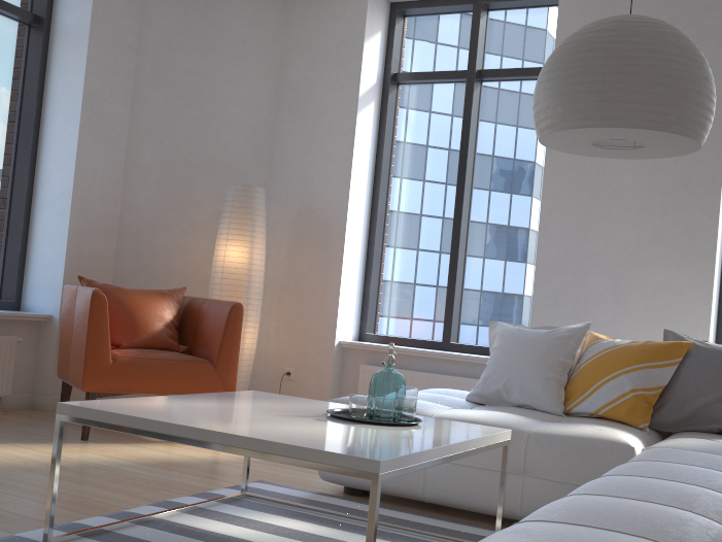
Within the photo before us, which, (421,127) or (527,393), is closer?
(527,393)

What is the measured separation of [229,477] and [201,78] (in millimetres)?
3149

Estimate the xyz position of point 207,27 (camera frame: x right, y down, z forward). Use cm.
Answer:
(-106, -168, 628)

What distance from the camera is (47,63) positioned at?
231 inches

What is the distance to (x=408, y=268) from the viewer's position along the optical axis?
251 inches

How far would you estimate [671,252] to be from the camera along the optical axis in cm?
517

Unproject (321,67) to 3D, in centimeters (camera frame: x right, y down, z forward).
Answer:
(-27, -140, 629)

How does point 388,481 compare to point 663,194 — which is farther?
point 663,194

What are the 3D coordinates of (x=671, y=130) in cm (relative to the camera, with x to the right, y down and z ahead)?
(98, -44, 291)

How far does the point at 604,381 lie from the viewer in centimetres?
406

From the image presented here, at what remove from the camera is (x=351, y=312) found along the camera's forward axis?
20.5 ft

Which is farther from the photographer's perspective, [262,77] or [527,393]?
[262,77]

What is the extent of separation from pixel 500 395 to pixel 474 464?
704mm

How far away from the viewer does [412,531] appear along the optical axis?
132 inches

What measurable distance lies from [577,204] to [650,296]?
681 millimetres

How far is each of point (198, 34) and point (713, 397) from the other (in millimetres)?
4124

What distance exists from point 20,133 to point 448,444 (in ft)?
13.9

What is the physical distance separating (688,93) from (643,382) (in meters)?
1.53

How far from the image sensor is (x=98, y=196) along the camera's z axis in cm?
589

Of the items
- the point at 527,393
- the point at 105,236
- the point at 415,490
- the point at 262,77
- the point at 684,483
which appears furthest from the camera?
the point at 262,77

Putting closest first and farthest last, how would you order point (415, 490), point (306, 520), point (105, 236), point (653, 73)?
point (653, 73)
point (306, 520)
point (415, 490)
point (105, 236)

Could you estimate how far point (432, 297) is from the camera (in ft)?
20.6

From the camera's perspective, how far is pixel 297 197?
6.29m
